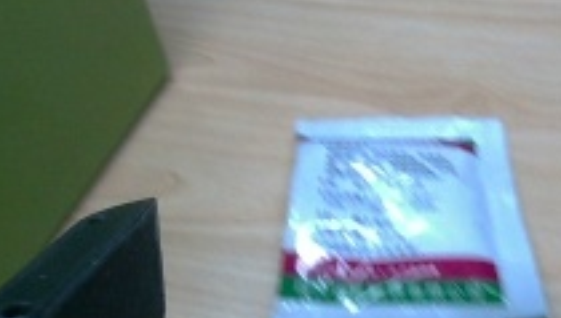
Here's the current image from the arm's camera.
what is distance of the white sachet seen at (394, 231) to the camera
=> 16.3cm
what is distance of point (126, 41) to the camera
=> 20.9cm
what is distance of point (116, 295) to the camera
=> 7.8cm
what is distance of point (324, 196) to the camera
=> 17.6cm
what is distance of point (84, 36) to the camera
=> 18.9cm
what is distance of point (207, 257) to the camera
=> 17.7cm
